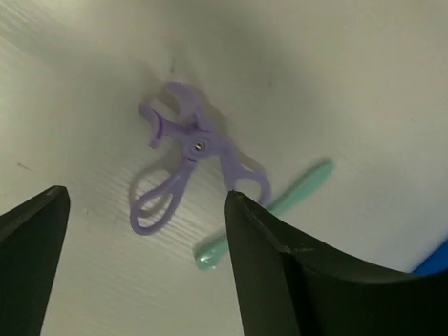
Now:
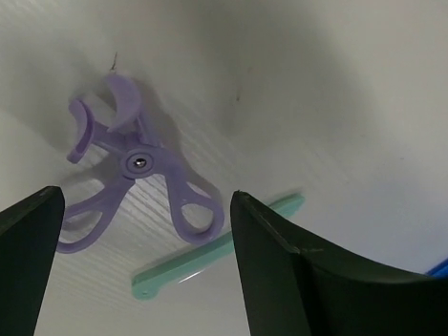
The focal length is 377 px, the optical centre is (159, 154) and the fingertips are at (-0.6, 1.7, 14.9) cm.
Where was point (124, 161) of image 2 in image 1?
[187, 146]
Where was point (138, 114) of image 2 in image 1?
[195, 109]
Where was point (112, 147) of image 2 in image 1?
[177, 135]
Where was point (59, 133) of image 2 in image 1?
[133, 131]
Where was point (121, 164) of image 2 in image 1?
[185, 149]
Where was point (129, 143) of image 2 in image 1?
[190, 130]
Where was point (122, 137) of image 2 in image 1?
[184, 126]
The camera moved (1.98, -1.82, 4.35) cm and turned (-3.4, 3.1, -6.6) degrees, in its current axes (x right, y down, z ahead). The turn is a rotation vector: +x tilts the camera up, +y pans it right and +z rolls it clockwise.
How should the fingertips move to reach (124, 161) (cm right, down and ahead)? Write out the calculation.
In image 1: (187, 146)
Lens distortion: small
Corrected for the turn = (187, 146) rotated by (3.4, -3.1, 6.6) degrees = (169, 126)
Disparity in x = 169 - 124 = 45 px
Pixels from centre = 169 - 159 = 10 px
Depth = (focal length * move right - pixels from centre * move ahead) / disparity = (377 * 1.98 - 10 * 4.35) / 45 = (746.46 - 43.5) / 45 = 702.96 / 45 = 15.6 cm
Right of the camera = (x - centre x) * depth / focal length = (124 - 159) * 15.6 / 377 = -1.4 cm
Down from the camera = (y - centre y) * depth / focal length = (161 - 154) * 15.6 / 377 = 0.3 cm
From the fingertips = (right, down, depth) - fingertips = (-1.4, 0.3, 15.6) - (-0.6, 1.7, 14.9) = (-0.8, -1.4, 0.7) cm
Is that point where the fingertips would close? maybe
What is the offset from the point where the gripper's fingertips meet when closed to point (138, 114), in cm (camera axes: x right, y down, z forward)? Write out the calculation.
In image 1: (195, 109)
Lens distortion: small
Corrected for the turn = (195, 109) rotated by (3.4, -3.1, 6.6) degrees = (181, 90)
Disparity in x = 181 - 138 = 43 px
Pixels from centre = 181 - 159 = 22 px
Depth = (focal length * move right - pixels from centre * move ahead) / disparity = (377 * 1.98 - 22 * 4.35) / 43 = (746.46 - 95.7) / 43 = 650.76 / 43 = 15.1 cm
Right of the camera = (x - centre x) * depth / focal length = (138 - 159) * 15.1 / 377 = -0.8 cm
Down from the camera = (y - centre y) * depth / focal length = (114 - 154) * 15.1 / 377 = -1.6 cm
From the fingertips = (right, down, depth) - fingertips = (-0.8, -1.6, 15.1) - (-0.6, 1.7, 14.9) = (-0.2, -3.3, 0.2) cm
Is that point where the fingertips would close? no
